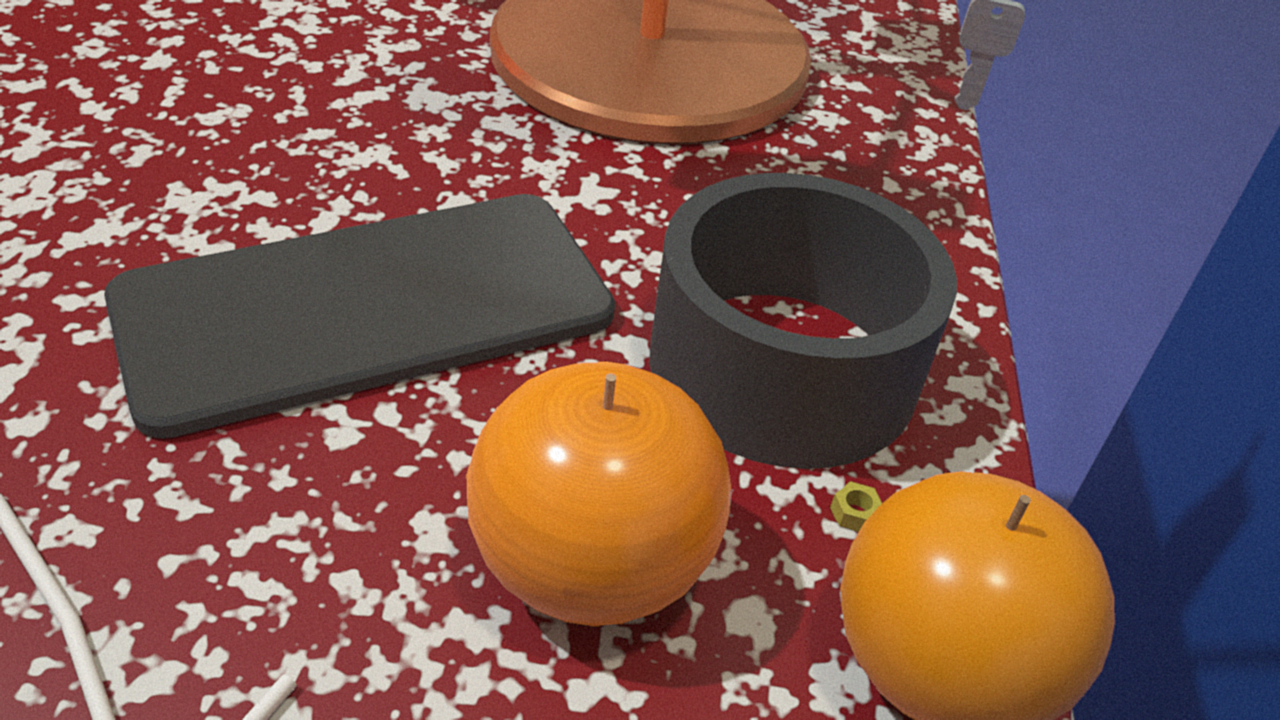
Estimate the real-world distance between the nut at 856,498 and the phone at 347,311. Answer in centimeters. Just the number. 17.6
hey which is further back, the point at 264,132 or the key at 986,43 point at 264,132
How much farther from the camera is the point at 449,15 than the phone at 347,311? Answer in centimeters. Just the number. 17.3
